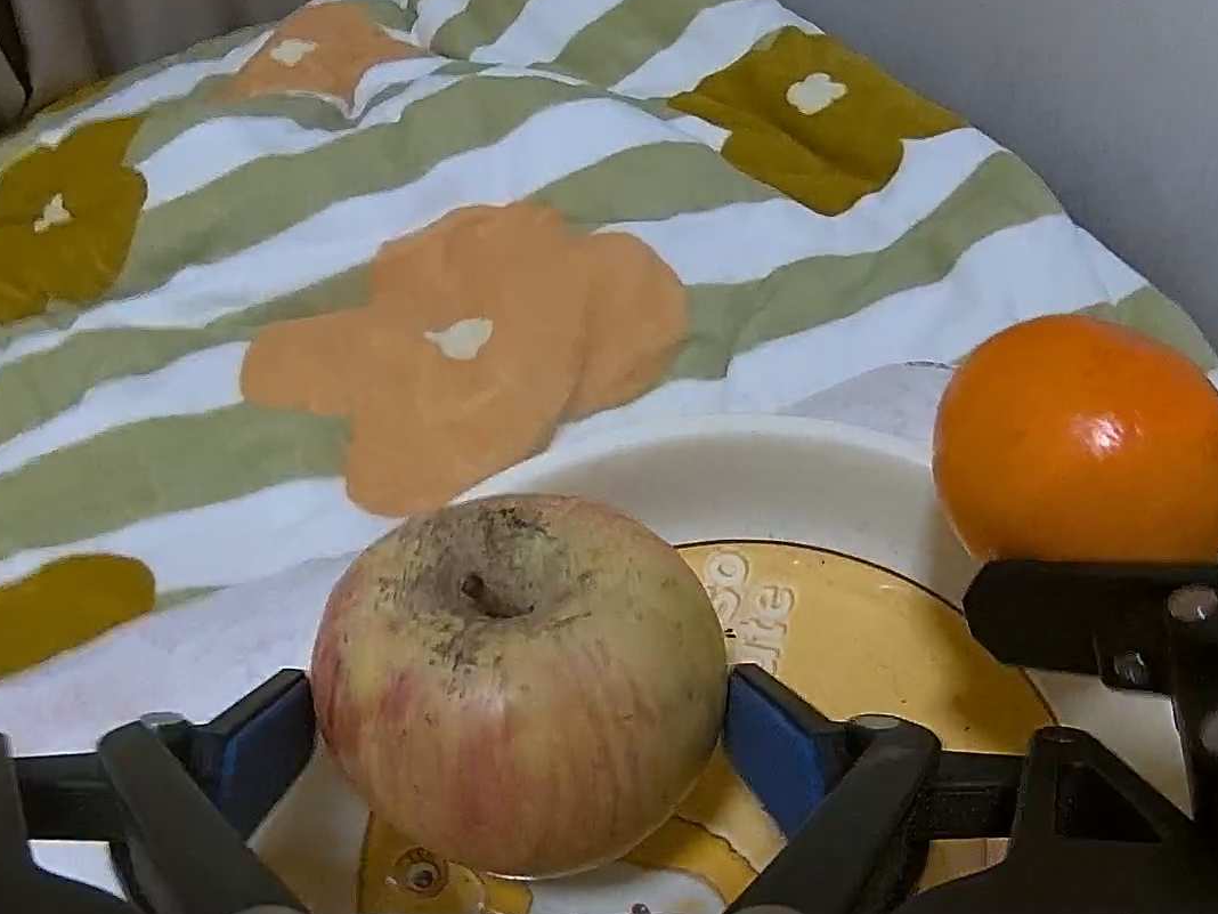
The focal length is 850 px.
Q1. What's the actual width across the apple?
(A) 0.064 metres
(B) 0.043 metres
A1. A

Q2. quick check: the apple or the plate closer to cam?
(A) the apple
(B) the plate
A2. A

